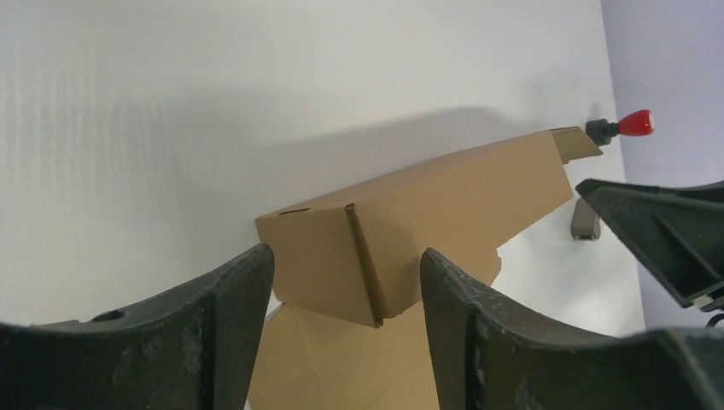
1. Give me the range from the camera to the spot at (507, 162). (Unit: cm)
That's 20.2 cm.
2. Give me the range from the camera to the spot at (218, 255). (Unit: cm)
That's 19.5 cm.
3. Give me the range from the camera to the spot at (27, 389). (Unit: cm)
That's 4.4 cm.
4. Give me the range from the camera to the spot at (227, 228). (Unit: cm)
That's 19.9 cm.
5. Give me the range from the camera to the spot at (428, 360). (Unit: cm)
That's 28.4 cm.
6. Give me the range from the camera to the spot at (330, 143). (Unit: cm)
That's 24.7 cm.
